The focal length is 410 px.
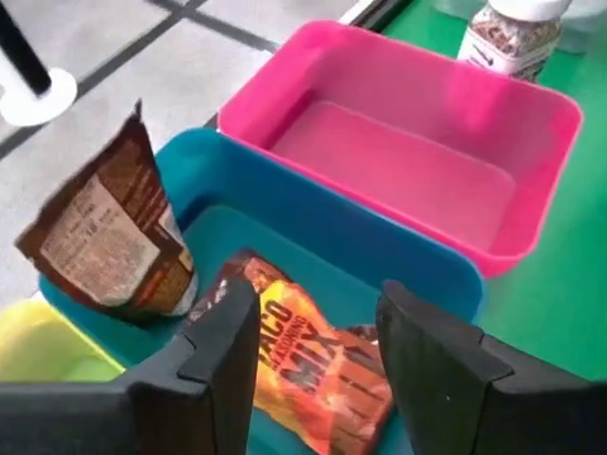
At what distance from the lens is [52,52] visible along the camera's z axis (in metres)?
1.69

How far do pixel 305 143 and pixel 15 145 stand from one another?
1.56 m

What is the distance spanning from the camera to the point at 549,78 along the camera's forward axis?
0.35 m

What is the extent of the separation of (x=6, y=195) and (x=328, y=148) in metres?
1.45

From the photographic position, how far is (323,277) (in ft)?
0.85

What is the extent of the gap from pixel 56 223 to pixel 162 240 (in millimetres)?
60

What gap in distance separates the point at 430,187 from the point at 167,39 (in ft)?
5.71

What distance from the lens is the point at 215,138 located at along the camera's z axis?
0.23m

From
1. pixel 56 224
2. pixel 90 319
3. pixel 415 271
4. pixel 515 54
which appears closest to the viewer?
pixel 56 224

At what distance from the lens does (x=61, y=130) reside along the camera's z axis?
4.804 ft

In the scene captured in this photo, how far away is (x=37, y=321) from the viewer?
0.617 feet

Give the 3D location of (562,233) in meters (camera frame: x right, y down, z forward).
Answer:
(0.171, 0.004, 0.280)

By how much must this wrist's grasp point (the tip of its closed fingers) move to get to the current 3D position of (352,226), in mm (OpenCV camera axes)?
(23, -20, 116)

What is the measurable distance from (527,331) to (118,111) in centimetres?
158.5

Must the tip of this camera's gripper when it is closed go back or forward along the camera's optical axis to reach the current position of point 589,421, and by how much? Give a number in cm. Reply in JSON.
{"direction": "back", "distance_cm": 6.7}

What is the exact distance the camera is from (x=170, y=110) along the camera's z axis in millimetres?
1497

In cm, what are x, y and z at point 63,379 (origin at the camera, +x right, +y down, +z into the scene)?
(-13.5, 8.6, 22.0)

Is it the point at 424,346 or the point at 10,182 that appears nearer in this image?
the point at 424,346

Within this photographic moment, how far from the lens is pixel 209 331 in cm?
7.3

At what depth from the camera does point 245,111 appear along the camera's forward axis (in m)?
0.26

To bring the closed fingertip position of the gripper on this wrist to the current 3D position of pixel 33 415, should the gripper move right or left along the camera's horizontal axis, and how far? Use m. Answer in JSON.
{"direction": "left", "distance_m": 0.027}

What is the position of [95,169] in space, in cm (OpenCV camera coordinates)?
(-8.8, -2.4, 16.7)

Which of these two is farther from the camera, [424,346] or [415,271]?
[415,271]

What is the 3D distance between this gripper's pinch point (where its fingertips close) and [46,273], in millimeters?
120

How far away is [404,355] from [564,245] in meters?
0.24

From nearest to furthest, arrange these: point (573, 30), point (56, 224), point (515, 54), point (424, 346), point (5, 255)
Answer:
point (424, 346), point (56, 224), point (515, 54), point (573, 30), point (5, 255)

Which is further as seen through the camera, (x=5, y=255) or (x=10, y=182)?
(x=10, y=182)
